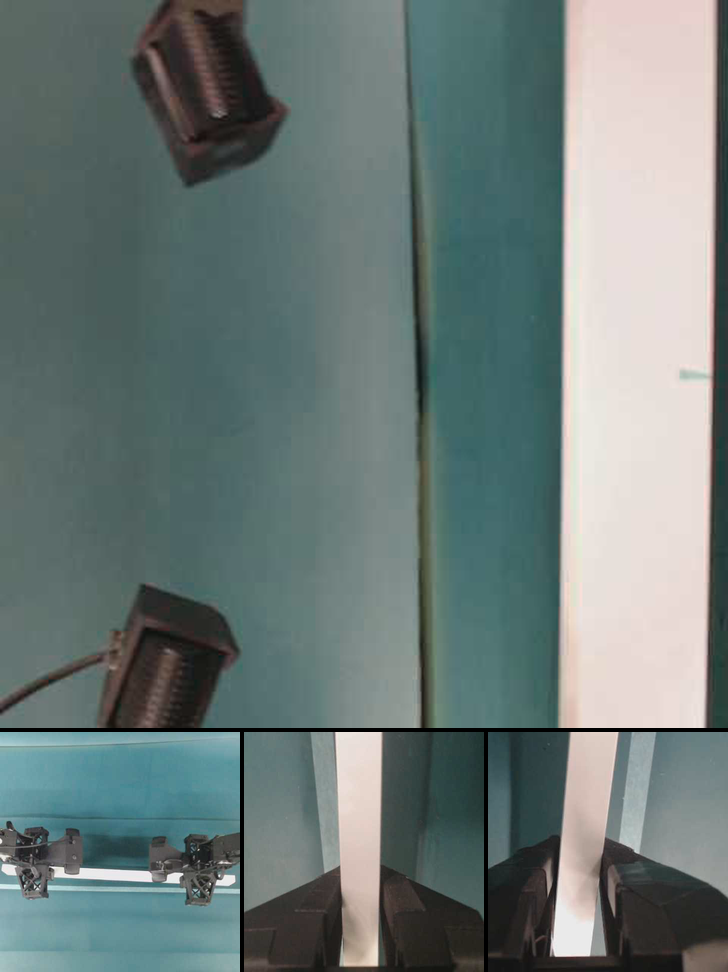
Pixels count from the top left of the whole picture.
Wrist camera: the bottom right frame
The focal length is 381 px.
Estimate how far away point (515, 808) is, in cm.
20.3
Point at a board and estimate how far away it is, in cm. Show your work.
Pixel: (594, 774)
Edges: (562, 816), (607, 822)
Size in pixels = sqrt((607 - 562)^2 + (822 - 816)^2) = 45 px
Actual size ≈ 1.5 cm
Distance from the camera = focal length * actual size / size in pixels = 381 * 1.5 / 45 = 12.7 cm
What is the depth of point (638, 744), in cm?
19.2
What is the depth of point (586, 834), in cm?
13.2
